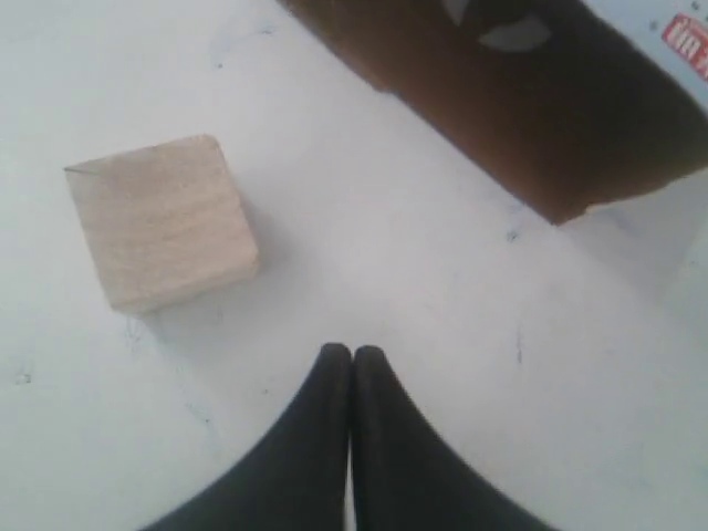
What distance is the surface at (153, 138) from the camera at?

28.1 cm.

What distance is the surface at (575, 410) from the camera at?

30.7 cm.

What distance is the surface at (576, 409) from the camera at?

30.7 cm.

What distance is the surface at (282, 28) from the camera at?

30.7 cm.

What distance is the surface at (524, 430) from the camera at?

29.9 cm.

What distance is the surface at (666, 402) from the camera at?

32.0 cm.

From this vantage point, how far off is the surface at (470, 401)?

29.5 cm.

